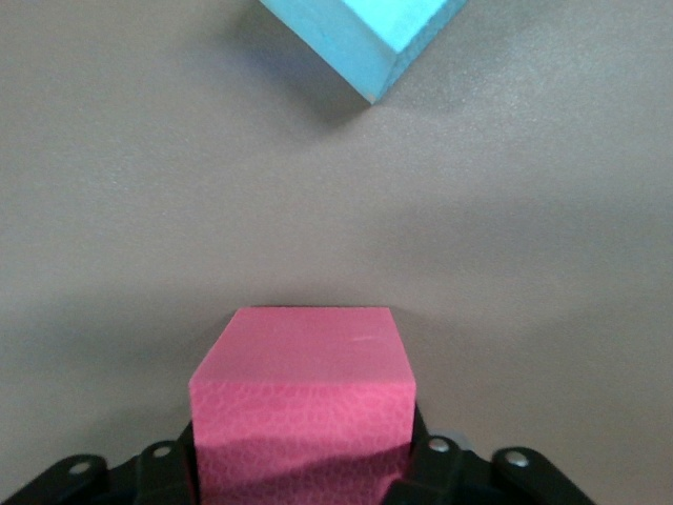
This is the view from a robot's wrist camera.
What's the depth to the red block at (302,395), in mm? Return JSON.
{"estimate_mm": 106}
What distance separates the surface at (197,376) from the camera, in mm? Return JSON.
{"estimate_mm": 108}
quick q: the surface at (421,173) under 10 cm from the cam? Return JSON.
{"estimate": false}
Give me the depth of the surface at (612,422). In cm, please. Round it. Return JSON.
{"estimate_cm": 18}
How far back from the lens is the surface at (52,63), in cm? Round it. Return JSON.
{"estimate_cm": 16}
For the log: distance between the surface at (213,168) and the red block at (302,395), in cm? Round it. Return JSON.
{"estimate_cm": 10}
